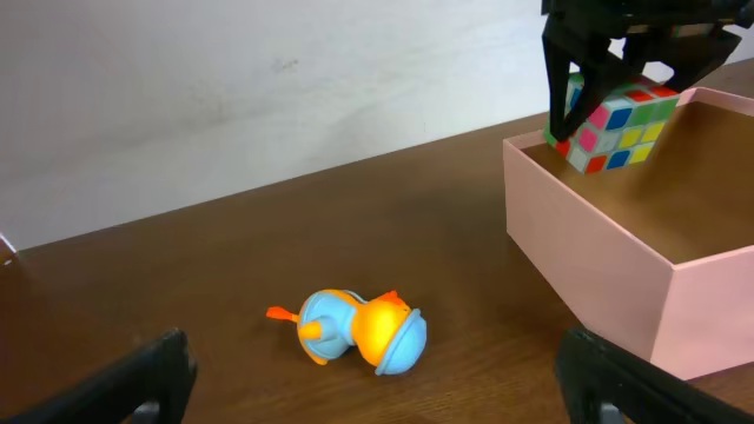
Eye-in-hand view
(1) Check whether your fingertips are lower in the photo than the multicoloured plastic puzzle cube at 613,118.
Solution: yes
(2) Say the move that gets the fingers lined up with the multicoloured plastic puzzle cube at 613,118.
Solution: 162 millimetres to the right, 16 millimetres up
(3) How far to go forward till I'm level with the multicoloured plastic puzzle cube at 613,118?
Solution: 193 millimetres
